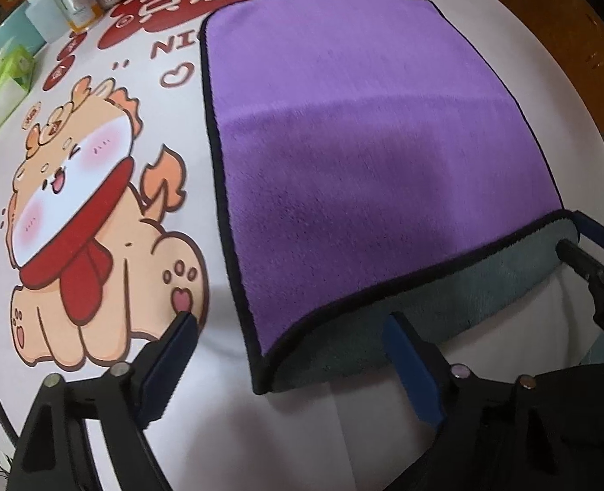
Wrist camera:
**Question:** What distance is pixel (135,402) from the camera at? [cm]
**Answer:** Approx. 5.8 cm.

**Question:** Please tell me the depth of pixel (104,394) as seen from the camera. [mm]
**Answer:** Approx. 53 mm.

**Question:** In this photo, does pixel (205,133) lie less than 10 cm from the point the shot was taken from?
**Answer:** No.

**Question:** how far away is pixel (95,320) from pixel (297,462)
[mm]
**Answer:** Approx. 154 mm.

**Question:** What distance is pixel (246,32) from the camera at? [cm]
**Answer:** Approx. 17.3 cm.

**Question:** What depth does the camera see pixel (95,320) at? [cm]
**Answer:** Approx. 12.8 cm.

